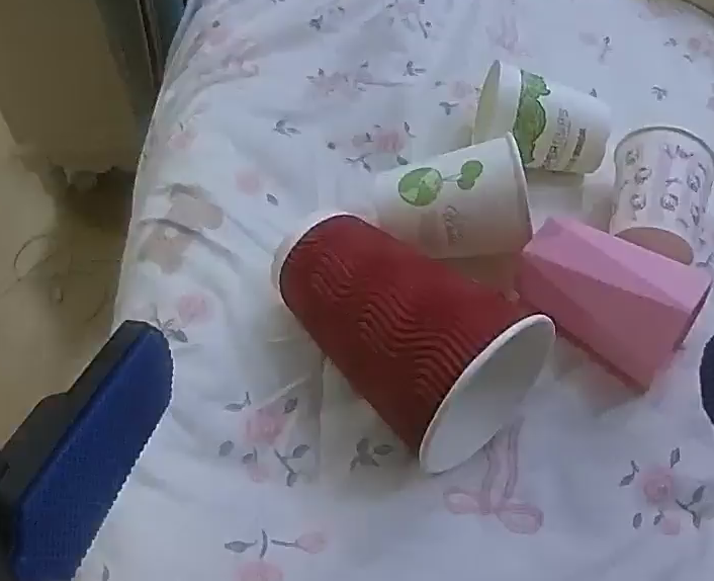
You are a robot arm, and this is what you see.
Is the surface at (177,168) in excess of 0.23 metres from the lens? yes
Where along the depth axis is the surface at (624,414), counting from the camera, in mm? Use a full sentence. The surface at (624,414) appears at a camera distance of 302 millimetres.
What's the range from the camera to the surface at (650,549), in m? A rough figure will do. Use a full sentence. From the lens, the surface at (650,549) is about 0.26 metres away.
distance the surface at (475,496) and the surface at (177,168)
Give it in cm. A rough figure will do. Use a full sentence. The real-world distance between the surface at (475,496) and the surface at (177,168) is approximately 27 centimetres.
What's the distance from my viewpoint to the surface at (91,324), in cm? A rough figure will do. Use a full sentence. The range from the camera to the surface at (91,324) is 93 centimetres.
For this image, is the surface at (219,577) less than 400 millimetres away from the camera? yes
